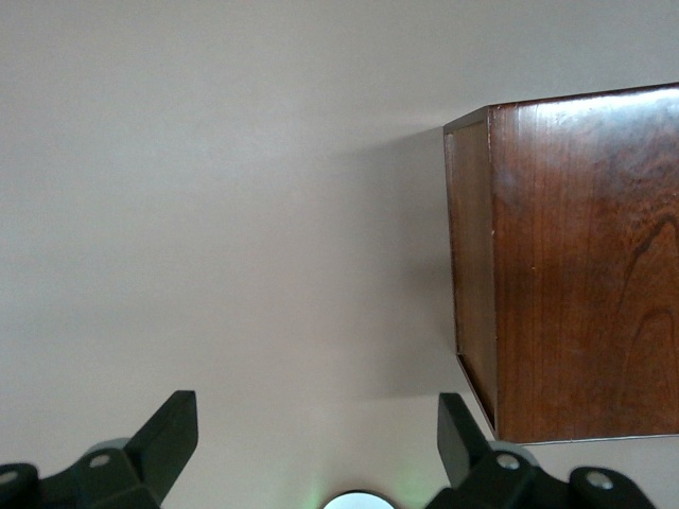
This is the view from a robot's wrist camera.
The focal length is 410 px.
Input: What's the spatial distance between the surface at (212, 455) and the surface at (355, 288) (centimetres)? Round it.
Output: ~39 cm
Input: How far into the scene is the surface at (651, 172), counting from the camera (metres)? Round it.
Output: Maybe 0.36 m.
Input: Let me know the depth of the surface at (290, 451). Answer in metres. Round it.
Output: Close to 0.69 m.
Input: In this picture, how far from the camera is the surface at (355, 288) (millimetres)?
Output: Around 622 mm.
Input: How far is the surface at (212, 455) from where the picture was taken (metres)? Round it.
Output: The surface at (212, 455) sits about 0.70 m away.
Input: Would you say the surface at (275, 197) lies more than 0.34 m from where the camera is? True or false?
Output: True
